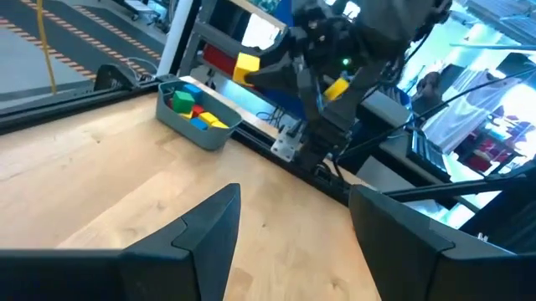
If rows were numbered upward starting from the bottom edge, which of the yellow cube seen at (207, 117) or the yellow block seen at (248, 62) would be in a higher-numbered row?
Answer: the yellow block
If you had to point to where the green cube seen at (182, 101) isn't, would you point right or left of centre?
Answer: right
